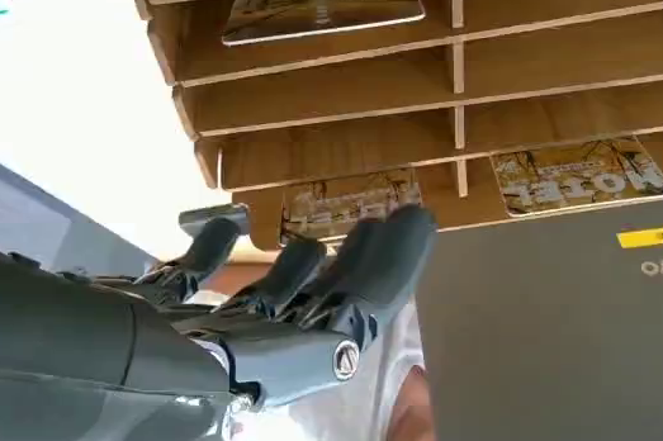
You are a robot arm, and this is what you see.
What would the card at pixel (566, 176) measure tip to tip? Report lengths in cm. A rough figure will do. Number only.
5
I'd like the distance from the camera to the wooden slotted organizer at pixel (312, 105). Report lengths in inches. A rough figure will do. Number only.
8
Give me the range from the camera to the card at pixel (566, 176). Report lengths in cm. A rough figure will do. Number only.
20
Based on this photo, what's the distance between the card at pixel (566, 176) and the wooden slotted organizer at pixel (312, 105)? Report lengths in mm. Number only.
96
